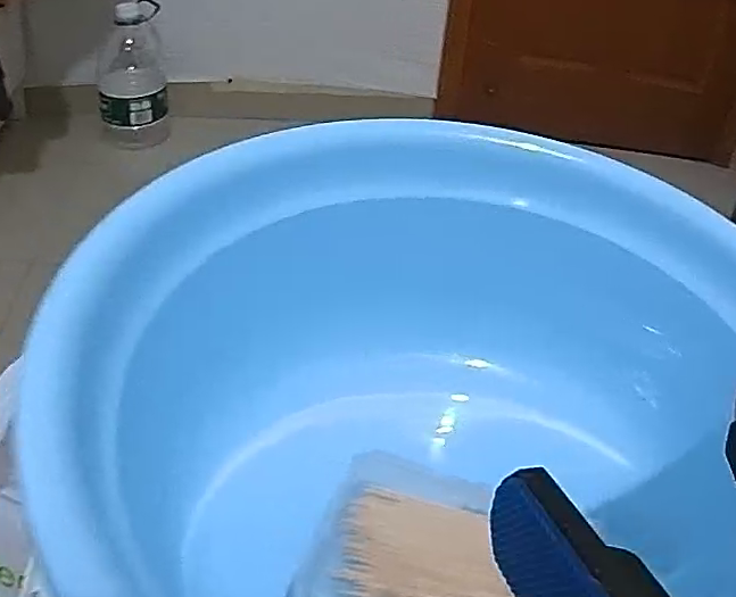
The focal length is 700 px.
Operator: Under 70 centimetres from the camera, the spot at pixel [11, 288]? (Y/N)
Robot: N.
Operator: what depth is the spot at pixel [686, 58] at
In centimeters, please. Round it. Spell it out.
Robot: One hundred fifty-eight centimetres.
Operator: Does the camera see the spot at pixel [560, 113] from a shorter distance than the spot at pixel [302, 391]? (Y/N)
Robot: N.
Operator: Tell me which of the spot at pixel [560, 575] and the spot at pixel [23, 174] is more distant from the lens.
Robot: The spot at pixel [23, 174].
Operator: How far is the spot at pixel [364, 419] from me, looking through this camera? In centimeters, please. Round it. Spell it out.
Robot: Twenty-seven centimetres.
